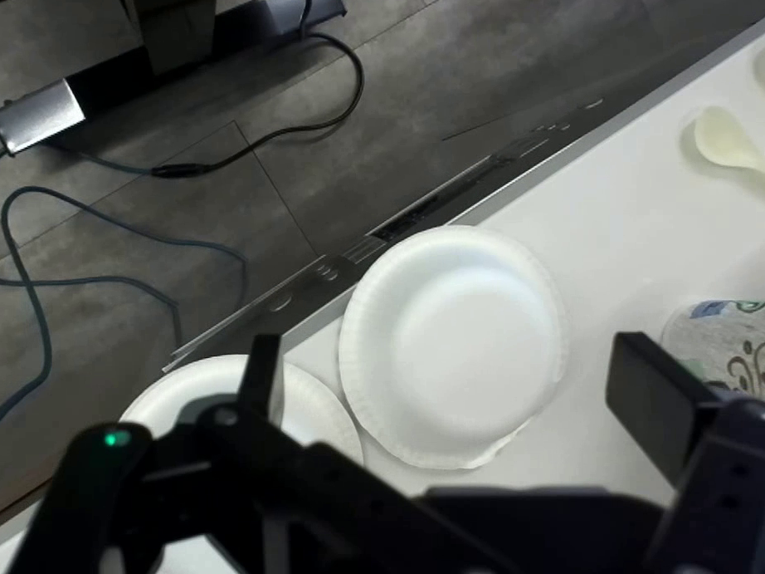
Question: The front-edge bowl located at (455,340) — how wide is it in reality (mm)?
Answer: 147

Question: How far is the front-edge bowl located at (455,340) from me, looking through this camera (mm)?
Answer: 343

